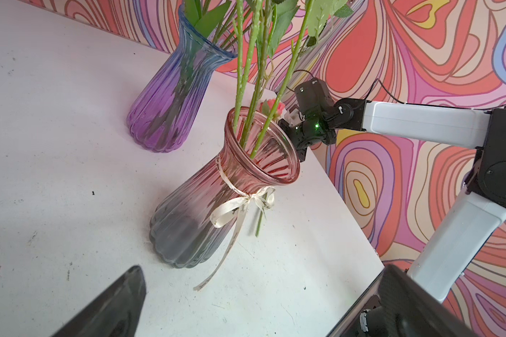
The cream ribbon at (239,207) right of the gripper? True or false? False.
how far away is the cream ribbon at (239,207) from the camera in this shot 10.5 inches.
